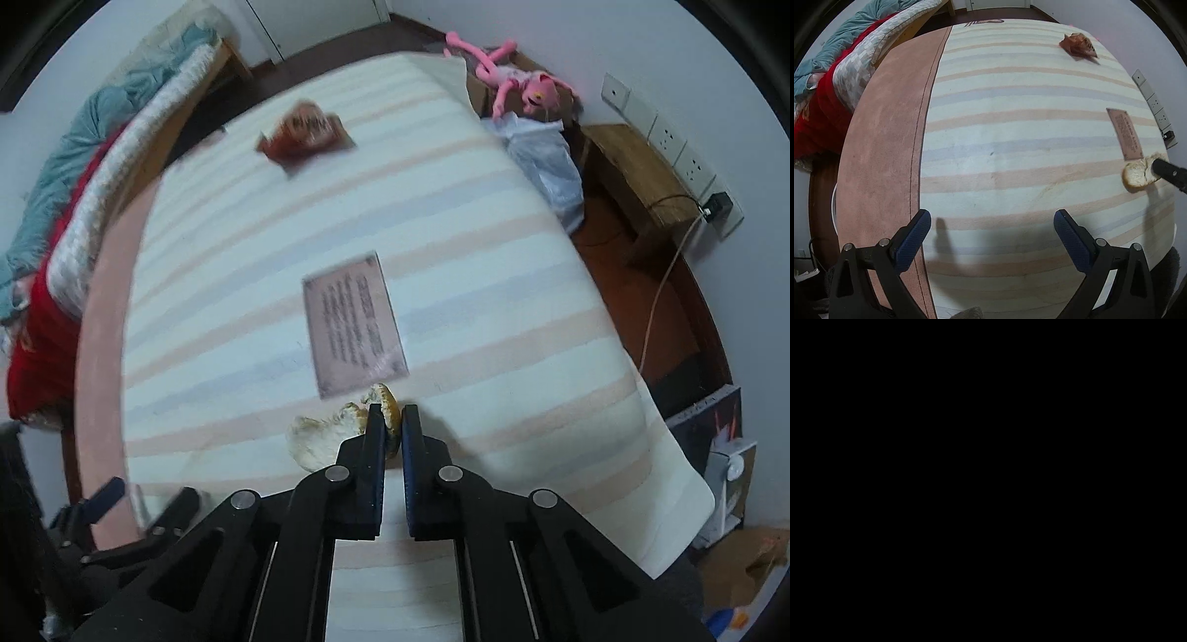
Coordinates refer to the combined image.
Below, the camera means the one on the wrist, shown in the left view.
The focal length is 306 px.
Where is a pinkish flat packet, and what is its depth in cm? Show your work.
Pixel: (352, 323)
Opposite edges: (308, 336), (393, 313)
Span in pixels = √((393 − 308)² + (336 − 313)²) = 88 px
Physical span ≈ 5.0 cm
Depth = focal length × physical span / span in pixels = 306 × 5.0 / 88 = 17.4 cm
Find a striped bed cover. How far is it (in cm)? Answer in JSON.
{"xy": [494, 306], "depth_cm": 14.8}
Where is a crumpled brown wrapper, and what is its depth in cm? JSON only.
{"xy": [304, 133], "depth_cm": 19.6}
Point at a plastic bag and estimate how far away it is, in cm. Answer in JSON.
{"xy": [543, 158], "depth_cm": 54.0}
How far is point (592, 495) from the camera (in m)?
0.11
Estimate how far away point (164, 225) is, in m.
0.26
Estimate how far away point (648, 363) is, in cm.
47.6
